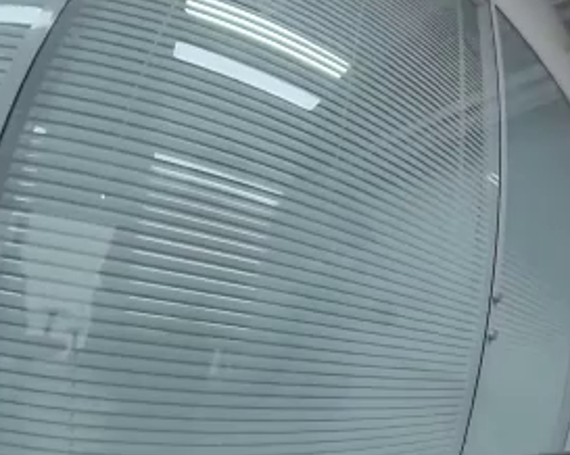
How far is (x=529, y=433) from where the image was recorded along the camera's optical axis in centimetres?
90.6

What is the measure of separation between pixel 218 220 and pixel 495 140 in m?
1.00

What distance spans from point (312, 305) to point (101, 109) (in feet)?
1.73

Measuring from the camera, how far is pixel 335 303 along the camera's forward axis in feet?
2.07

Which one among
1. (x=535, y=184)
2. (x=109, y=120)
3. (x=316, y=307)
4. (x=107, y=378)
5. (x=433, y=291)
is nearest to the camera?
(x=107, y=378)

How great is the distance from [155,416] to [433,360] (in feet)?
2.24

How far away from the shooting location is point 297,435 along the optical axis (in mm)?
548

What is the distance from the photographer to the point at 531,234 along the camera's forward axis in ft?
3.38

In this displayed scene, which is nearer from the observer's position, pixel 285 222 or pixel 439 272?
pixel 285 222

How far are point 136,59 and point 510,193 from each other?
1155mm

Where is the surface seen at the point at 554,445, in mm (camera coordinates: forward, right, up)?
(1025, 1400, -1034)

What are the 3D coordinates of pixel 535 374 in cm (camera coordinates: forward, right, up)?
(95.2, 101.8, -54.0)

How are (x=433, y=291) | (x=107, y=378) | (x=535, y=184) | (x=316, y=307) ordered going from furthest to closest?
(x=535, y=184), (x=433, y=291), (x=316, y=307), (x=107, y=378)

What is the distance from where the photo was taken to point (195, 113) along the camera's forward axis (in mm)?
581

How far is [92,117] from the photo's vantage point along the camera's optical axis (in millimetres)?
506

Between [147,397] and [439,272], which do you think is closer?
[147,397]

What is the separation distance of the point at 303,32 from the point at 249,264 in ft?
1.81

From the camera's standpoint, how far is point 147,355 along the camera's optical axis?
0.47 m

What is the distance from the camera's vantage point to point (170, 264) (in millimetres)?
518

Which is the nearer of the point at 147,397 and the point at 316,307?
the point at 147,397

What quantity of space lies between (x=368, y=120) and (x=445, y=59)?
47.5 centimetres

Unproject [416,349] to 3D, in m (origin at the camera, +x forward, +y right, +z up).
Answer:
(0.704, 0.332, -0.296)

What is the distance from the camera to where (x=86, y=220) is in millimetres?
477
